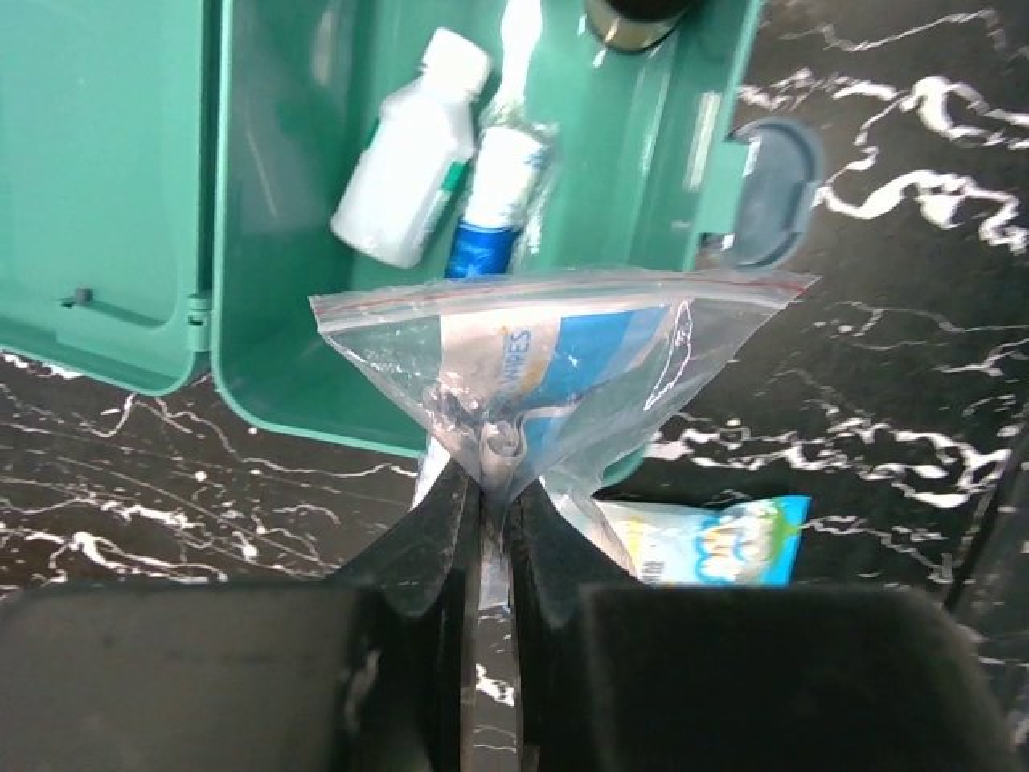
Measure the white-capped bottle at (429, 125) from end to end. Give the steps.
Real size ≈ 9.9 cm
Edges: (365, 254), (470, 44)
Size in pixels = √((470 − 365)² + (254 − 44)²) = 235 px
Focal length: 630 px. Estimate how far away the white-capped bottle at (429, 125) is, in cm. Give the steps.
Depth = focal length × real size ÷ size in pixels = 630 × 9.9 ÷ 235 = 26.5 cm
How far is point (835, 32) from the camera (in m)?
0.282
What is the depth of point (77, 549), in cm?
40.8
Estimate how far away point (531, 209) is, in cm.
30.6
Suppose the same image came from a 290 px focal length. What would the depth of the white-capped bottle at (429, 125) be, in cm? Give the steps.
Depth = focal length × real size ÷ size in pixels = 290 × 9.9 ÷ 235 = 12.2 cm
